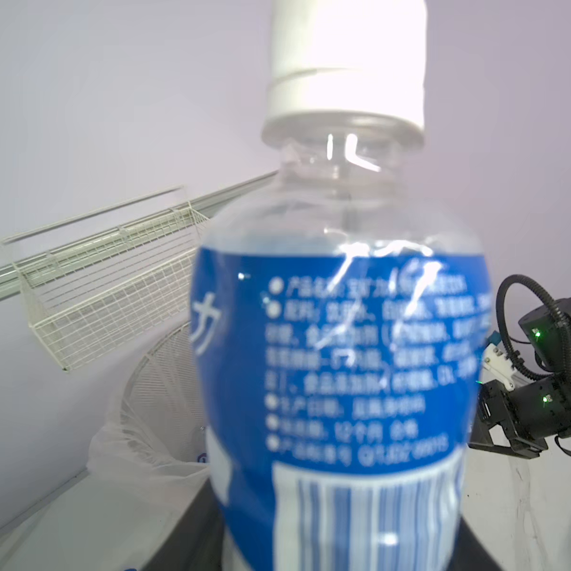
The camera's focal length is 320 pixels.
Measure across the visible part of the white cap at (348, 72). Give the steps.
Real size: about 2.6 cm
Edges: (271, 72), (424, 72)
Apparent size = 424 - 271 = 153 px
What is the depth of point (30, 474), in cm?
58.3
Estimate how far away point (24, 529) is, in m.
0.558
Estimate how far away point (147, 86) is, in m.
0.508
